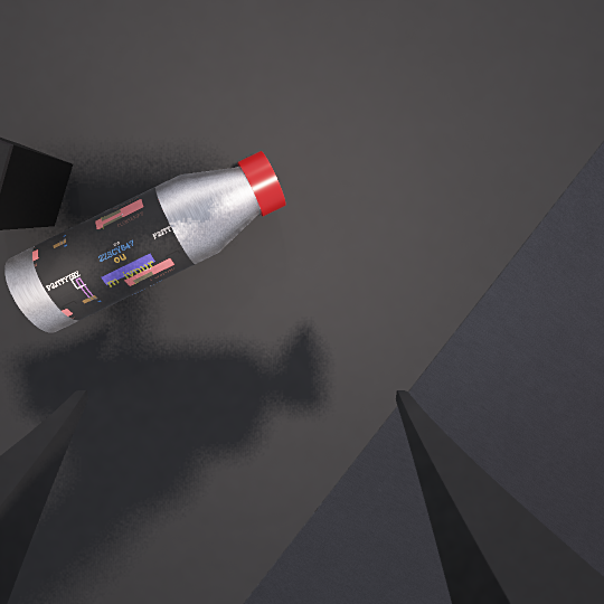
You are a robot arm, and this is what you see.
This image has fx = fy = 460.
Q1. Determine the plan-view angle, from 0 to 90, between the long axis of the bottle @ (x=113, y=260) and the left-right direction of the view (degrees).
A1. 25

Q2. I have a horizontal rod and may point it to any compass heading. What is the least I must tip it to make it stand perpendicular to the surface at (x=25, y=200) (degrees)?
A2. 0

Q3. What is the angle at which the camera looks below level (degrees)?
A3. 76

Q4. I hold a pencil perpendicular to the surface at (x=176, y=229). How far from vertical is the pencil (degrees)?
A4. 6

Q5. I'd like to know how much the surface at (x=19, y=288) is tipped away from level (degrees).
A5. 15

